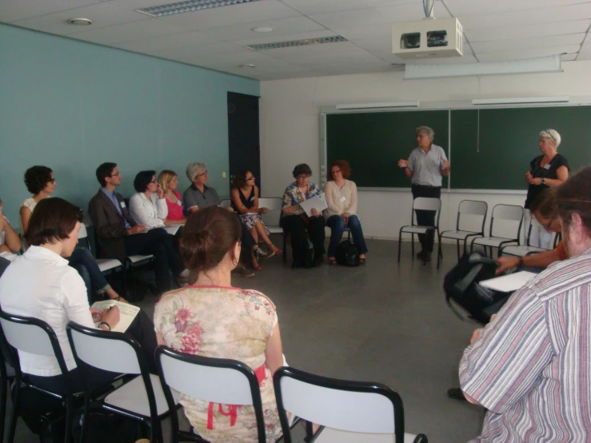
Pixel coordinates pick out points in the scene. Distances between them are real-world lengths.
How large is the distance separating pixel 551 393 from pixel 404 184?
6728 mm

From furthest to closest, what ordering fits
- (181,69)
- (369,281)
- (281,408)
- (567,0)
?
(181,69)
(369,281)
(567,0)
(281,408)

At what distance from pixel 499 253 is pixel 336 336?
2.33 metres

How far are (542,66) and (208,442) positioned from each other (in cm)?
641

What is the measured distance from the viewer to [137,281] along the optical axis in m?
5.46

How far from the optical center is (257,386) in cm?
155

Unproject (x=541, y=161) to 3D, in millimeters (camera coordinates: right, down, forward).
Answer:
(2663, -646, 5441)

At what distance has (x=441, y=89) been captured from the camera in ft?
24.0

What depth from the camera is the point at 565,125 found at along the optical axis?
265 inches

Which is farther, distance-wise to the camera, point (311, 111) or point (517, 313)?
point (311, 111)

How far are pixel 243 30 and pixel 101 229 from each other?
2326 mm

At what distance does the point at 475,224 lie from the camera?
7398 millimetres

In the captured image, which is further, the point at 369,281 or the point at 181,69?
the point at 181,69

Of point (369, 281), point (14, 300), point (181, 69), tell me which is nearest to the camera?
point (14, 300)

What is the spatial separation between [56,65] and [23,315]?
358 centimetres

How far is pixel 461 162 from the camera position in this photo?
7.30 m

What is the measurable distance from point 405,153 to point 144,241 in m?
4.33

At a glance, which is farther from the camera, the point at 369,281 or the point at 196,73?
the point at 196,73

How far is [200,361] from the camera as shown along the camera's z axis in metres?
1.53

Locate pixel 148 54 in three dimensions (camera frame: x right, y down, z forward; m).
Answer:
(-1.75, -1.99, 5.97)

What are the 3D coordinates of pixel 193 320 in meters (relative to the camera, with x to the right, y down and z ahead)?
(-0.35, 0.33, 1.70)

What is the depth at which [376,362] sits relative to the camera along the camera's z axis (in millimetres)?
3410

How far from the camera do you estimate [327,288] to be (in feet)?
17.3
